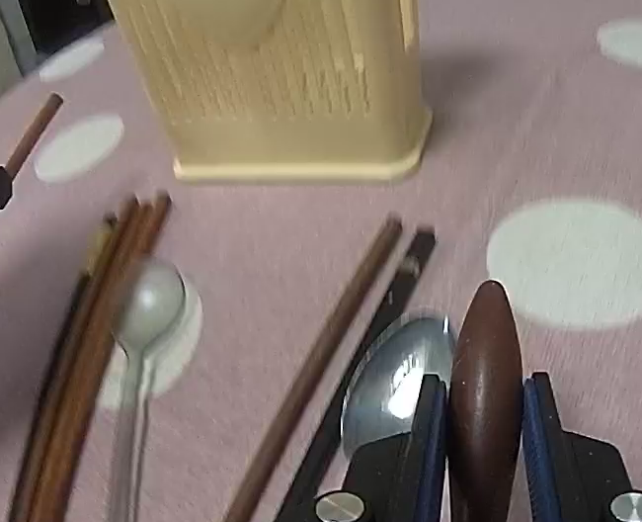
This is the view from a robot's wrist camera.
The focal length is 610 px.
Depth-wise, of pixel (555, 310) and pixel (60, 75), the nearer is pixel (555, 310).
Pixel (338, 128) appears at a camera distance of 10.5 in.
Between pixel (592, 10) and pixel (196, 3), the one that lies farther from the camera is pixel (592, 10).
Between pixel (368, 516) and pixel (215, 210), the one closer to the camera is pixel (368, 516).
